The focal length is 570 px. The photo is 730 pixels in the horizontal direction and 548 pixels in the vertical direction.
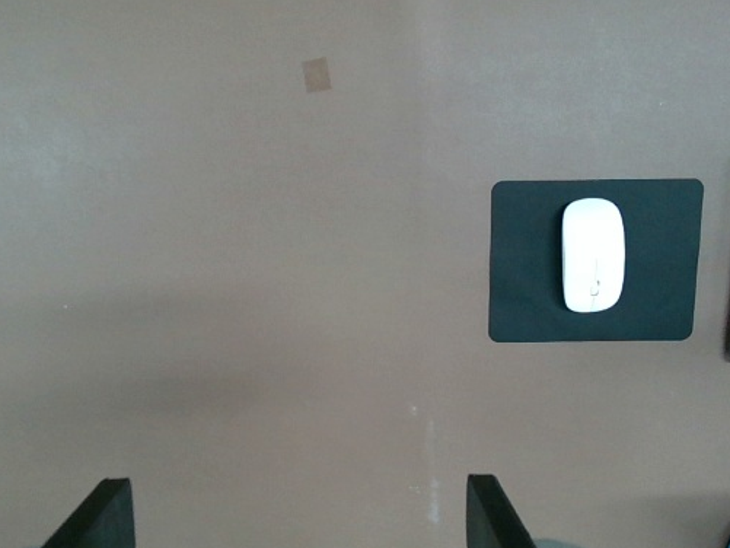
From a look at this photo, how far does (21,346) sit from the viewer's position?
575 millimetres

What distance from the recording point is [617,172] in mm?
559

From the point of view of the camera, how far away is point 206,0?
52.6 cm

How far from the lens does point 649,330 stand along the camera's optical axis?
23.02 inches

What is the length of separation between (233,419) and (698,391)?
48.4 centimetres

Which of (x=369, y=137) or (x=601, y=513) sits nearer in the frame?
(x=369, y=137)

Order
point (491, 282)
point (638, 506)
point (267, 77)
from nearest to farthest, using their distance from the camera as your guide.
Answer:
point (267, 77) < point (491, 282) < point (638, 506)

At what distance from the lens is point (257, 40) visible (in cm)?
53.2

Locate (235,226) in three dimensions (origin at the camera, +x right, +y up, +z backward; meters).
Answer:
(-0.130, 0.047, -0.560)

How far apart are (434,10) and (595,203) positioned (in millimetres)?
239

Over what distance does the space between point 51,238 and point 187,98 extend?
0.200 m

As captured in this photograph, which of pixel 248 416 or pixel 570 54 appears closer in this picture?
pixel 570 54

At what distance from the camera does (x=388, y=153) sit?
552mm

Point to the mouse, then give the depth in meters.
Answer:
[592, 255], 0.553 meters

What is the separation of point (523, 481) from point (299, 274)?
12.79 inches

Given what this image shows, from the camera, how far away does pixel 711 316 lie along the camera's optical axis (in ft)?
1.915

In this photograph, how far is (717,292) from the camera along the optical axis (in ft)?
1.902

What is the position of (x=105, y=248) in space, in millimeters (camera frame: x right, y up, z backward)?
(-264, 26, -561)
